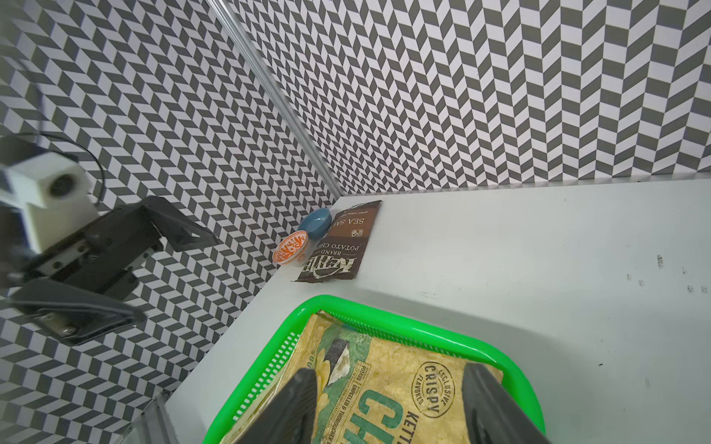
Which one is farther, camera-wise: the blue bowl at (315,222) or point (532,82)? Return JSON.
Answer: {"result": "blue bowl at (315,222)"}
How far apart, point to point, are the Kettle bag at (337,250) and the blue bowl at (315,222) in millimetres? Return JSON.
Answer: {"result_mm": 194}
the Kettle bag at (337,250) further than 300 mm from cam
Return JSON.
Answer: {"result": true}
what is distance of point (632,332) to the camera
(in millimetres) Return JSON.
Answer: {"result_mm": 278}
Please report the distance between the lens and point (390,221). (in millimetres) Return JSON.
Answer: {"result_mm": 639}
